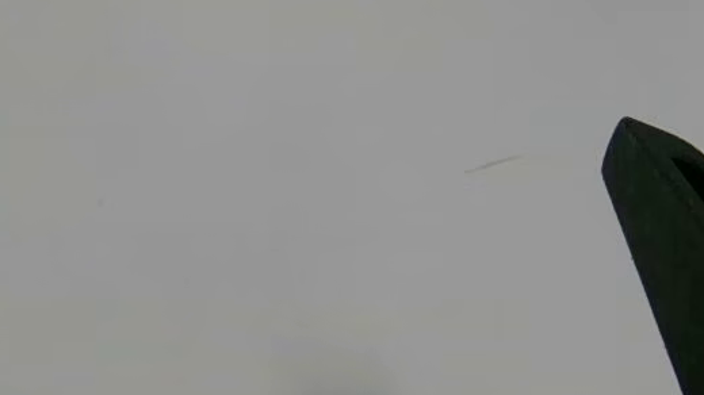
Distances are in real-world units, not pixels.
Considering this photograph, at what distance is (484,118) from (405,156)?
0.036 metres

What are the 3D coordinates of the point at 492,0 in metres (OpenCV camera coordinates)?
(0.054, -0.079, 0.366)

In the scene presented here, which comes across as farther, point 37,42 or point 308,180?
point 37,42

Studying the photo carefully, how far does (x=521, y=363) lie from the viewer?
0.777ft

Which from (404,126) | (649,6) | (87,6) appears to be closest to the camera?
(404,126)

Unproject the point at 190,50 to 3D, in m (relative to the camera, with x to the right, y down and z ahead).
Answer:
(-0.059, -0.053, 0.313)

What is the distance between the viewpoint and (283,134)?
0.288 metres

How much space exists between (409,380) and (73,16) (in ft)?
0.619

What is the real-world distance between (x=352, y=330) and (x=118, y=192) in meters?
0.081

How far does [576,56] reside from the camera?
344mm

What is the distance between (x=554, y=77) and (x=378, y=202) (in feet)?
0.323

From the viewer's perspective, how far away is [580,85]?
33.0 centimetres

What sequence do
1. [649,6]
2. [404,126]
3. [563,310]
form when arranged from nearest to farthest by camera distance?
[563,310] → [404,126] → [649,6]

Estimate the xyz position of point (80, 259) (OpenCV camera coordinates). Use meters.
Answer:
(-0.076, 0.017, 0.236)

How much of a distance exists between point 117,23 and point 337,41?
8.3 cm

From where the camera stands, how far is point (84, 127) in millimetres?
276

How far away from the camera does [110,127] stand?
0.910 feet

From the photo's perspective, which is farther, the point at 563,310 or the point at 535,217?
the point at 535,217

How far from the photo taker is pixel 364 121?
0.298 m

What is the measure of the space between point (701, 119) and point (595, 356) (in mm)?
121

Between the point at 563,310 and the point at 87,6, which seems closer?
the point at 563,310

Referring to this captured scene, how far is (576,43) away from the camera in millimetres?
350

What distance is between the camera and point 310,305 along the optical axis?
238 mm
